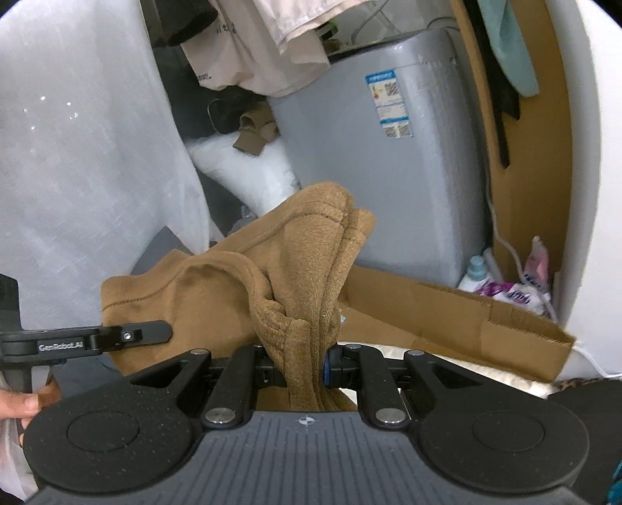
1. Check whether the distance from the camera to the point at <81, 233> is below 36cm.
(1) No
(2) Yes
(1) No
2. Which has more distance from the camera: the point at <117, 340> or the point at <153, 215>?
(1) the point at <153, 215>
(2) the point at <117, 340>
(1) the point at <153, 215>
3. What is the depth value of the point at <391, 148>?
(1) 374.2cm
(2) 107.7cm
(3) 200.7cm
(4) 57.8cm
(4) 57.8cm
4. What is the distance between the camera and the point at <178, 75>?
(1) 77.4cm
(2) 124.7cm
(1) 77.4cm
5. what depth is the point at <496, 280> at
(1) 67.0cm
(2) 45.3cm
(1) 67.0cm
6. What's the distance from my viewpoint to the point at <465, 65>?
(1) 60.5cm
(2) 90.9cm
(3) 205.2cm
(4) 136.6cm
(1) 60.5cm
